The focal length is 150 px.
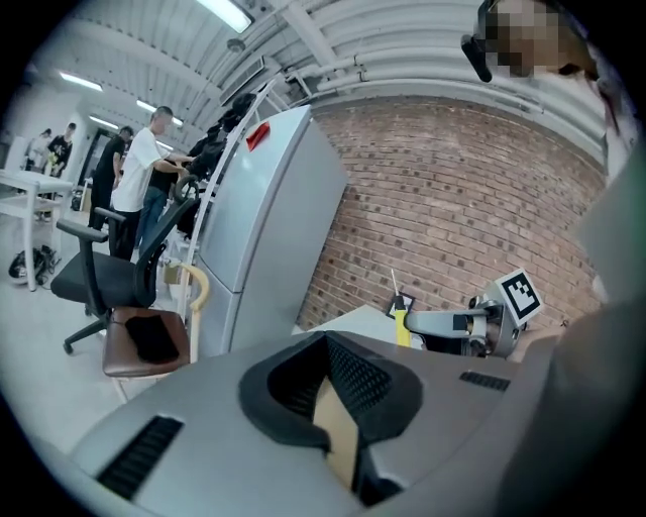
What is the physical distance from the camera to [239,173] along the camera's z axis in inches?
25.20

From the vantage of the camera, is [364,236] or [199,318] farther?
[364,236]

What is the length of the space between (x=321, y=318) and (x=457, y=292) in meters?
0.84

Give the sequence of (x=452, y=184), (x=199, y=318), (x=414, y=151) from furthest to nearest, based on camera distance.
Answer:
1. (x=414, y=151)
2. (x=452, y=184)
3. (x=199, y=318)

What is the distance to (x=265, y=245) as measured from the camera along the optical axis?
60.6 cm

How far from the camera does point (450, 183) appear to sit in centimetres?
69.6

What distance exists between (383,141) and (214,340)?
5.318 ft

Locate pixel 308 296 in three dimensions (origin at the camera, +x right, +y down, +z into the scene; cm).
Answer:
(-11.0, 27.4, 107.6)

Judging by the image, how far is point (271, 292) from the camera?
72.1 cm

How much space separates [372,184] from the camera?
0.94m

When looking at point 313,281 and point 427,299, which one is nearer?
point 427,299

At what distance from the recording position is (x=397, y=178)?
2.831ft

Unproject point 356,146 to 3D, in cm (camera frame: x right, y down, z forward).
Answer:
(26.2, -88.2, 103.3)

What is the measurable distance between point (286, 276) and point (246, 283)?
22.6cm

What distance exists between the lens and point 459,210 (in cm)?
66.6

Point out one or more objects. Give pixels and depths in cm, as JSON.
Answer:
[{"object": "screwdriver", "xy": [402, 326], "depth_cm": 18.5}]

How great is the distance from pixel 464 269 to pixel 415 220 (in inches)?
15.04

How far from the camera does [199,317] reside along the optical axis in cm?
38.4
